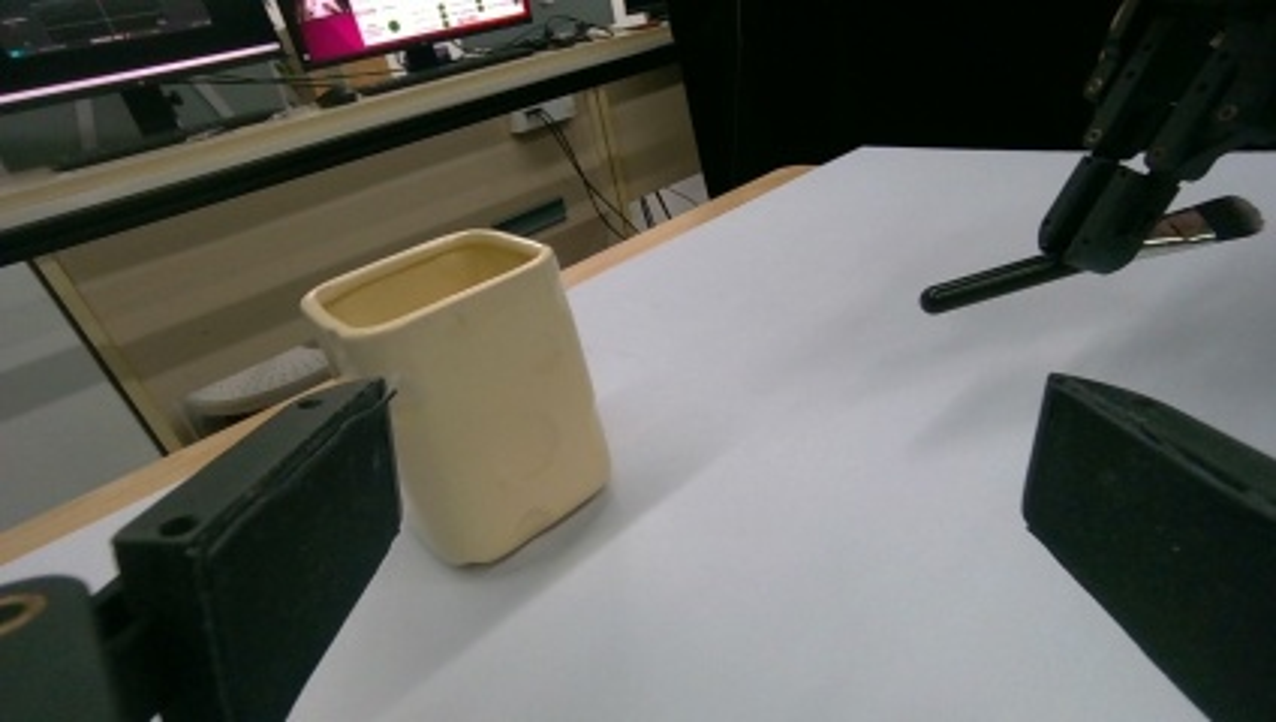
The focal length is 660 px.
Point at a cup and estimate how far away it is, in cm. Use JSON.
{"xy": [449, 323], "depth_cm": 21.2}
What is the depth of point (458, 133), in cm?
148.5
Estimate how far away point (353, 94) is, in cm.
142.9
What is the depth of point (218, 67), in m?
1.509
